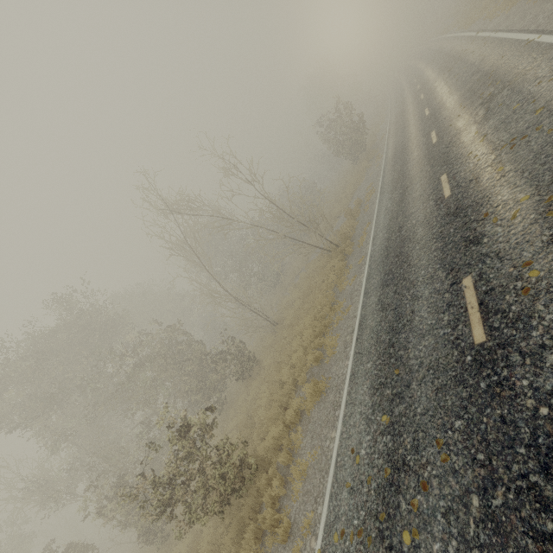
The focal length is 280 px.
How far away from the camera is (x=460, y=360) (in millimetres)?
4285

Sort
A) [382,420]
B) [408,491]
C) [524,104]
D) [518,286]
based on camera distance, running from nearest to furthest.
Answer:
[408,491], [518,286], [382,420], [524,104]

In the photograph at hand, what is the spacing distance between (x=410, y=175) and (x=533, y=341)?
31.8 ft

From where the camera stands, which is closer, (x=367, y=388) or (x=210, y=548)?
(x=367, y=388)

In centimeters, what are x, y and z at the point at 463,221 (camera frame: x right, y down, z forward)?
(425, -125, 629)

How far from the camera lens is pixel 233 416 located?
16234 mm

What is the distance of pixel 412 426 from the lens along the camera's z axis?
14.5 feet

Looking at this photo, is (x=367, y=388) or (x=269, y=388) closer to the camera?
(x=367, y=388)

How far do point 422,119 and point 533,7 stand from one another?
5.08 m

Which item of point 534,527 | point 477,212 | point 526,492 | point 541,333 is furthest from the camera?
point 477,212

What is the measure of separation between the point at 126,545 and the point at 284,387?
26400 millimetres

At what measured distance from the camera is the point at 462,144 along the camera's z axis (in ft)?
28.4

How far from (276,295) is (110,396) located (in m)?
15.9

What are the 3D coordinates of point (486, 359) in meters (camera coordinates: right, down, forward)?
(2.97, 1.18, 3.92)

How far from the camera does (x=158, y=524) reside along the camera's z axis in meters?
12.5

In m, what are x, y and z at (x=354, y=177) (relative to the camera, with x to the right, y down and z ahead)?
(6.81, -8.62, 24.08)

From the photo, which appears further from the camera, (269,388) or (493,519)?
(269,388)

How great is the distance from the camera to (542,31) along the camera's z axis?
8594 mm

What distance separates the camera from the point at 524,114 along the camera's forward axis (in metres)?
6.60

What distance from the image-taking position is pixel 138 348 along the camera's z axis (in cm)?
1628

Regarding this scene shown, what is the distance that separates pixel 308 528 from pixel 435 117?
15975 mm

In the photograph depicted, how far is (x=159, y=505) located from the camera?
24.6ft
